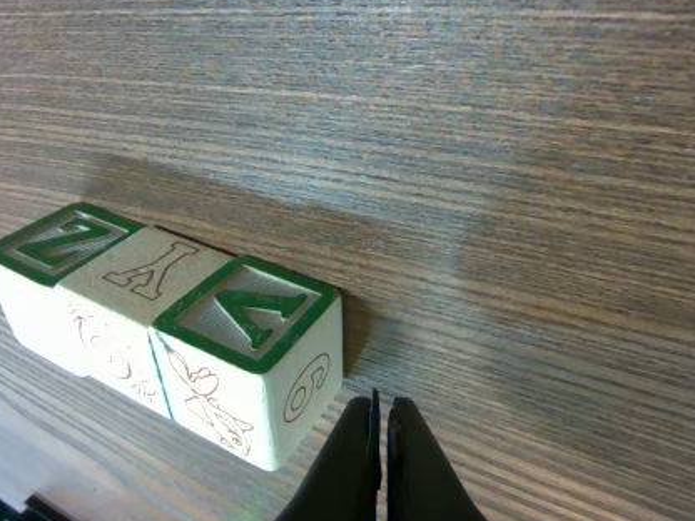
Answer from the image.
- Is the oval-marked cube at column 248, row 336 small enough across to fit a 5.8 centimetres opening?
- Yes
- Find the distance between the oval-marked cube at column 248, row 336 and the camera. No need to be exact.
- 11 centimetres
